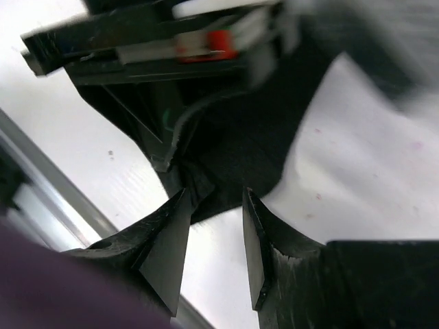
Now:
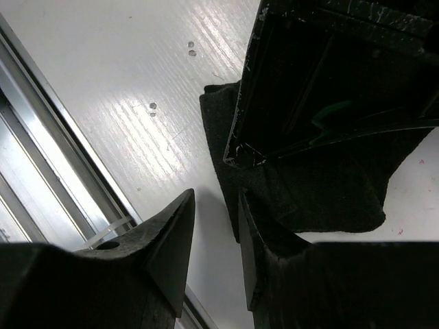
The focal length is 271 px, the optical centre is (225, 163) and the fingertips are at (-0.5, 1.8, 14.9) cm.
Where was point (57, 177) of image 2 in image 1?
[68, 218]
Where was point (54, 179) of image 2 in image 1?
[66, 219]
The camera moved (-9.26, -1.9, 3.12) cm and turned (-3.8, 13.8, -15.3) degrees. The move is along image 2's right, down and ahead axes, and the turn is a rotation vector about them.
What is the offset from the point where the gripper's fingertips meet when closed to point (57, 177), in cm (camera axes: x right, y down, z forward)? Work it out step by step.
In image 1: (68, 218)
Lens distortion: small
Without the rotation = (68, 218) rotated by (3.8, -13.8, 15.3) degrees = (-43, 147)
Disparity in x = -43 - 57 = -100 px
Pixels from centre = -43 - 225 = -268 px
Depth = (focal length × move right - pixels from centre × move ahead) / disparity = (271 × (-9.26) - (-268) × 3.12) / (-100) = (-2509.46 - (-836.16)) / (-100) = -1673.3 / (-100) = 16.7 cm
Right of the camera = (x - centre x) × depth / focal length = (57 - 225) × 16.7 / 271 = -10.4 cm
Down from the camera = (y - centre y) × depth / focal length = (177 - 163) × 16.7 / 271 = 0.9 cm
Offset = (right, down, depth) - fingertips = (-10.4, 0.9, 16.7) - (-0.5, 1.8, 14.9) = (-9.9, -0.9, 1.8) cm
Between the fingers? no
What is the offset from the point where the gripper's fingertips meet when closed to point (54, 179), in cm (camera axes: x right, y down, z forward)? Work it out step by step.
In image 1: (66, 219)
Lens distortion: small
Without the rotation = (66, 219) rotated by (3.8, -13.8, 15.3) degrees = (-46, 148)
Disparity in x = -46 - 54 = -100 px
Pixels from centre = -46 - 225 = -271 px
Depth = (focal length × move right - pixels from centre × move ahead) / disparity = (271 × (-9.26) - (-271) × 3.12) / (-100) = (-2509.46 - (-845.52)) / (-100) = -1663.94 / (-100) = 16.6 cm
Right of the camera = (x - centre x) × depth / focal length = (54 - 225) × 16.6 / 271 = -10.5 cm
Down from the camera = (y - centre y) × depth / focal length = (179 - 163) × 16.6 / 271 = 1.0 cm
Offset = (right, down, depth) - fingertips = (-10.5, 1.0, 16.6) - (-0.5, 1.8, 14.9) = (-10.0, -0.8, 1.7) cm
Between the fingers? no
